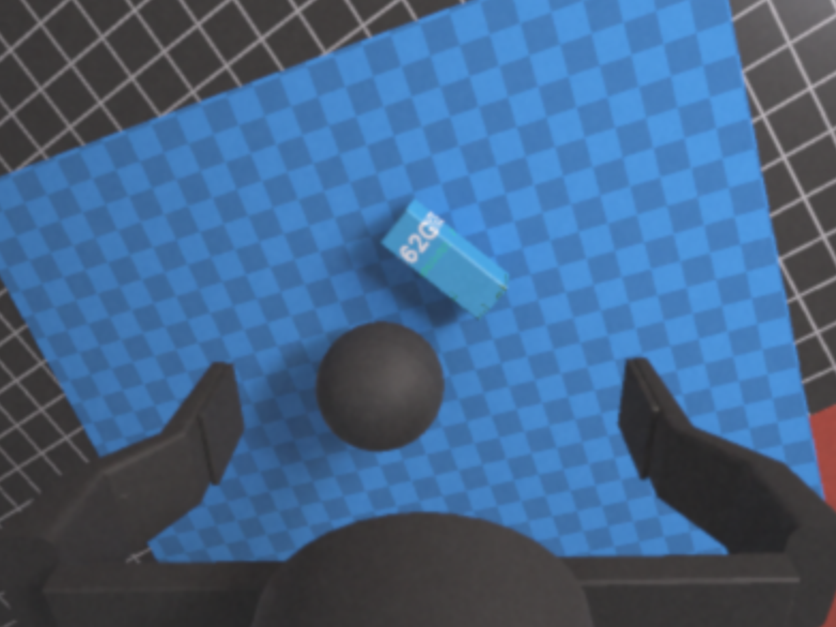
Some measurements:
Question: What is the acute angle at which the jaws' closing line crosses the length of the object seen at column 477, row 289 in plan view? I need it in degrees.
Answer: 39

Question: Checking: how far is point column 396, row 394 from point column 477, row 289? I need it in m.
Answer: 0.055

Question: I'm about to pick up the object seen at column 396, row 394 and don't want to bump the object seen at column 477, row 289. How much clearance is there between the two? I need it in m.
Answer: 0.022

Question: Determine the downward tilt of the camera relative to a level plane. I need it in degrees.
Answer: 67

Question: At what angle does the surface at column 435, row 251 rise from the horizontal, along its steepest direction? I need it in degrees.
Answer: 1

